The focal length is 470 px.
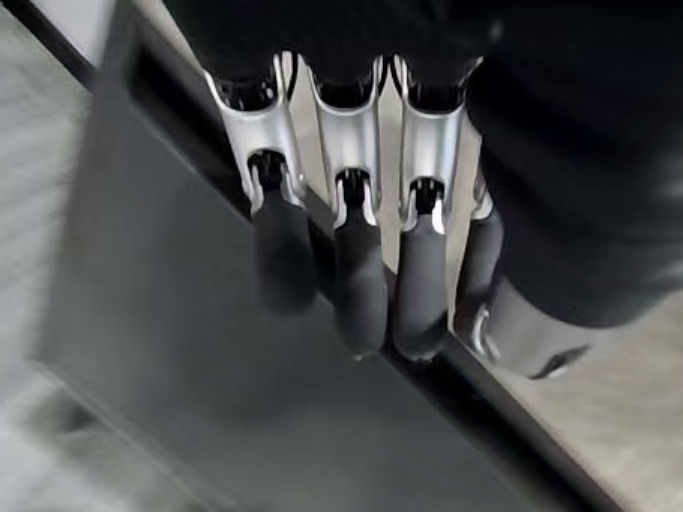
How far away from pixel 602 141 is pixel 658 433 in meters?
0.259

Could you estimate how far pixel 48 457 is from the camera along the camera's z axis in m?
0.603

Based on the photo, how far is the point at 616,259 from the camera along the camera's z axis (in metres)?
0.067

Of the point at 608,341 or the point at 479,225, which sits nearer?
the point at 479,225

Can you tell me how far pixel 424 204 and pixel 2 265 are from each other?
707mm

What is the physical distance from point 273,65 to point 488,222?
0.064 m

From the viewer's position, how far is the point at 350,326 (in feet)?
0.427

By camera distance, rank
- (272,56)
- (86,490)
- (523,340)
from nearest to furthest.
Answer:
(272,56)
(523,340)
(86,490)

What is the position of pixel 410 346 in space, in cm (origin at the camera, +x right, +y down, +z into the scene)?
(1.8, 2.4, 12.3)

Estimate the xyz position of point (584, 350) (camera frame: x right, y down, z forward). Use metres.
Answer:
(0.055, 0.022, 0.101)

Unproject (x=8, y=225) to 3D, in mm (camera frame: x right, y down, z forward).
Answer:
(-444, -40, 700)

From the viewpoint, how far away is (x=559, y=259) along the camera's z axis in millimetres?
75

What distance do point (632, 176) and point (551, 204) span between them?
12mm

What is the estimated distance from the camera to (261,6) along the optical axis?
0.225 ft

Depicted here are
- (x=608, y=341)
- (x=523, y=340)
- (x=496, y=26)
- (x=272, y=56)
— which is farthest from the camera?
(x=608, y=341)

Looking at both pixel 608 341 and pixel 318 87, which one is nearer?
pixel 318 87

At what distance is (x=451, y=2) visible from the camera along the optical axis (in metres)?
0.058

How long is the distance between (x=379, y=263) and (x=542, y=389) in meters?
0.178

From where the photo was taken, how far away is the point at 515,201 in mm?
73

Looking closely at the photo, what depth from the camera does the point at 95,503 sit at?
1.988 ft

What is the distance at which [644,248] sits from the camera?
0.208 feet

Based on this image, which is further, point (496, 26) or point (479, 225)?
point (479, 225)

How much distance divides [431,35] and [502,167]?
22 mm
